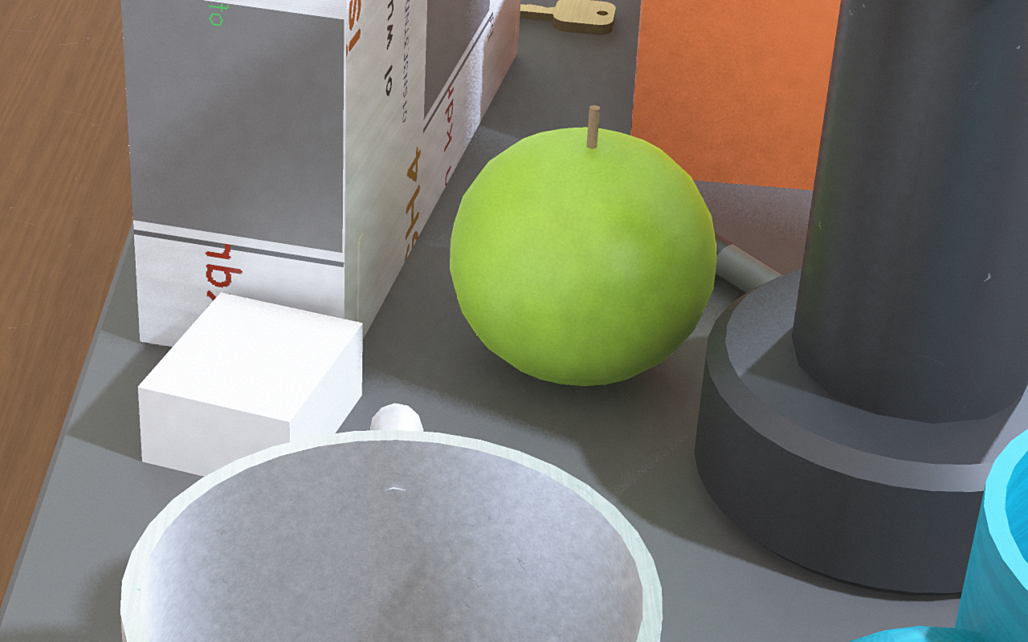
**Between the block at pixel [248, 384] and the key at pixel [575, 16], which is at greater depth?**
the key

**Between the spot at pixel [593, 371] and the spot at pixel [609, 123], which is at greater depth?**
the spot at pixel [609, 123]

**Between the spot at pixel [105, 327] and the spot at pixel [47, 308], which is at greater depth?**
the spot at pixel [47, 308]

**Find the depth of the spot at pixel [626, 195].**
47 centimetres

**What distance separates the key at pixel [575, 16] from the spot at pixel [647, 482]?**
26 centimetres

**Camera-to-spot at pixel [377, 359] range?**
51 centimetres

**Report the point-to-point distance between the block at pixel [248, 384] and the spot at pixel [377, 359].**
6 centimetres

